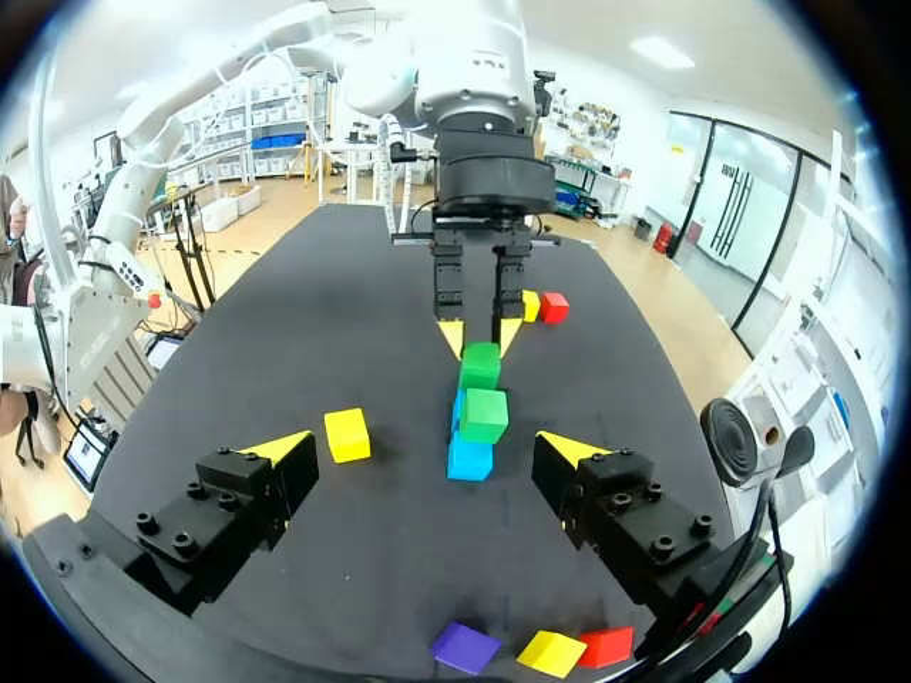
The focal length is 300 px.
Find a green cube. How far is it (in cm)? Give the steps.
Pixel: (486, 416)
Edges: (482, 443), (486, 390)
Size in pixels = √((486 − 482)² + (443 − 390)²) = 53 px
Real size ≈ 3.9 cm
Distance from the camera = focal length × real size ÷ size in pixels = 300 × 3.9 ÷ 53 = 22.1 cm
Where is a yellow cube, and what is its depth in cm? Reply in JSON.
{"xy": [346, 427], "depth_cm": 21.0}
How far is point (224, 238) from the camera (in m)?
2.119
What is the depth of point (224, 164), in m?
3.382
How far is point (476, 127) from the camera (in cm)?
16.4
